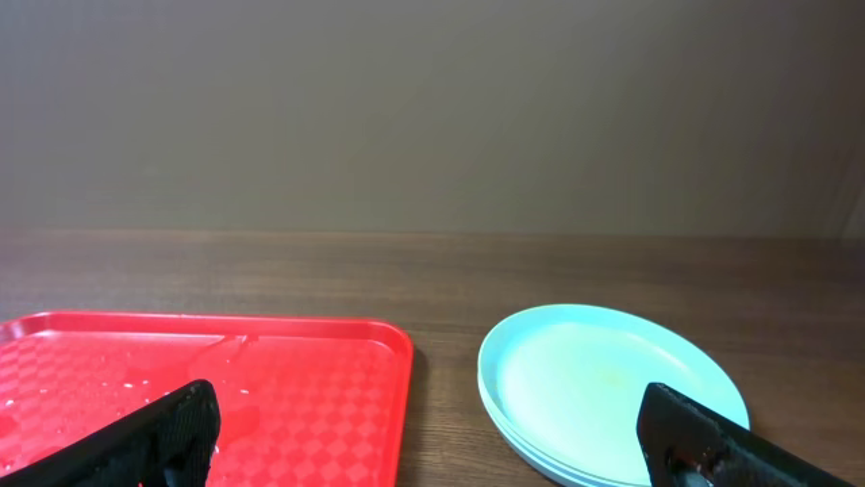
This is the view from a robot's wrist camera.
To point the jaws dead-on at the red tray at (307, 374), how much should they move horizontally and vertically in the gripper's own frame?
Left 0.104m, down 0.184m.
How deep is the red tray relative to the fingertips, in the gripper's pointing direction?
Around 0.218m.
